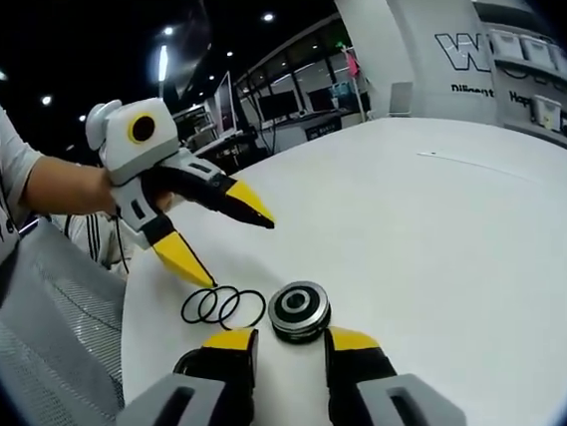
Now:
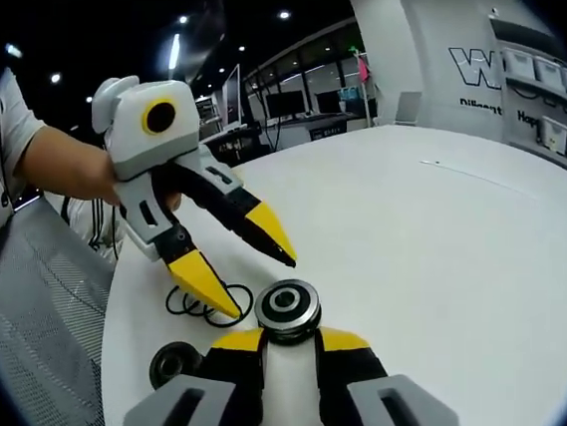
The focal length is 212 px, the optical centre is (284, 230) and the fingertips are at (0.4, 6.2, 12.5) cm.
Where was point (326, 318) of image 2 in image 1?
[335, 317]
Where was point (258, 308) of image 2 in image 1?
[271, 311]
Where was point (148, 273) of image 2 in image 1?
[161, 284]
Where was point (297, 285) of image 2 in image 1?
[307, 287]
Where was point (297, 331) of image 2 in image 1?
[308, 331]
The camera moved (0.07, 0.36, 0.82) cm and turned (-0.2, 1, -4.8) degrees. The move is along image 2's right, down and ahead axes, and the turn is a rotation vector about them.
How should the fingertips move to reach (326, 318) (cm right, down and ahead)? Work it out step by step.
In image 1: (335, 317)
Lens distortion: small
Without the rotation = (335, 317) rotated by (0.2, -1, 4.8) degrees = (324, 320)
Disparity in x = 324 - 326 = -2 px, too small to triangulate
Estimated depth ≈ 13.1 cm
Right of the camera ≈ 2.8 cm
Down from the camera ≈ 5.9 cm
Offset = (right, down, depth) - fingertips = (2.8, 5.9, 13.1) - (0.4, 6.2, 12.5) = (2.4, -0.3, 0.6) cm
Between the fingers? maybe
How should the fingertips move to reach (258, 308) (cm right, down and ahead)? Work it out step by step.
In image 1: (271, 311)
Lens distortion: small
Without the rotation = (271, 311) rotated by (0.2, -1, 4.8) degrees = (261, 309)
Disparity in x = 261 - 258 = 3 px, too small to triangulate
Estimated depth ≈ 13.1 cm
Right of the camera ≈ -1.7 cm
Down from the camera ≈ 5.1 cm
Offset = (right, down, depth) - fingertips = (-1.7, 5.1, 13.1) - (0.4, 6.2, 12.5) = (-2.1, -1.1, 0.6) cm
Between the fingers? maybe
